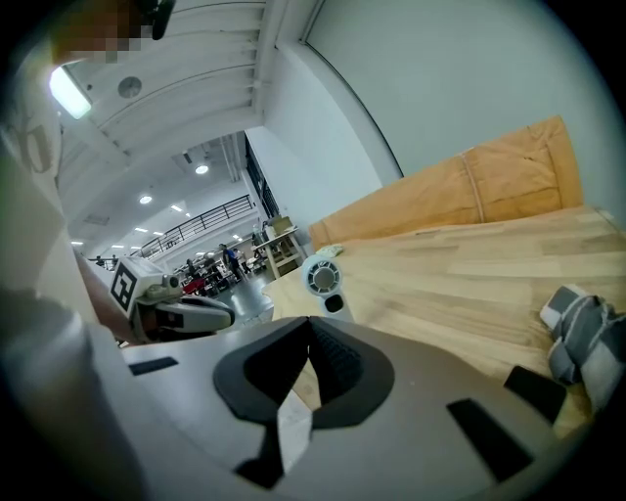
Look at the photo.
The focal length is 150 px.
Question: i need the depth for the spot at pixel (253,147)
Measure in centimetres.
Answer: Around 272.1 centimetres.

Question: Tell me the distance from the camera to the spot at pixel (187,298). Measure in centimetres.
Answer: Depth: 18.6 centimetres.

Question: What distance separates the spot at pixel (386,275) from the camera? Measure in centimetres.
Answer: Looks like 41.6 centimetres.

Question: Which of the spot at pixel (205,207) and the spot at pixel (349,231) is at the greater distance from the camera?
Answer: The more distant is the spot at pixel (205,207).

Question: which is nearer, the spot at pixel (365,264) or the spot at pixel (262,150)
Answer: The spot at pixel (365,264) is closer to the camera.

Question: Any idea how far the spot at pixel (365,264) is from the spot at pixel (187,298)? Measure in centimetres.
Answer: My estimate is 57.0 centimetres.

